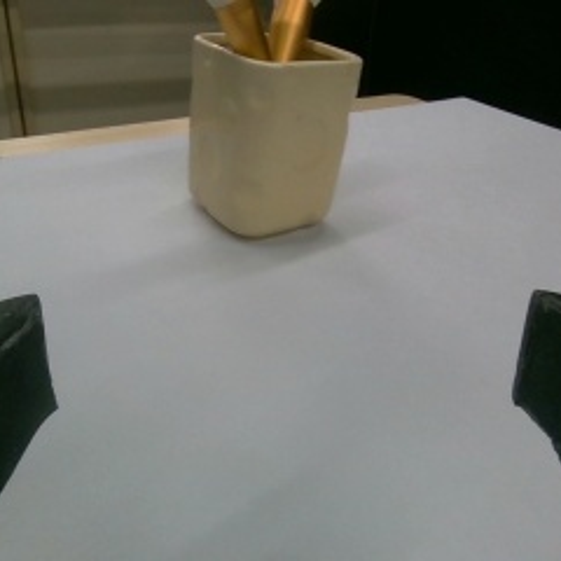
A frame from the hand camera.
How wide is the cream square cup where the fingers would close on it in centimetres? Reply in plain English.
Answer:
That'd be about 9.6 centimetres.
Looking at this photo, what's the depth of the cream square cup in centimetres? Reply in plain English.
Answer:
27.1 centimetres, roughly.
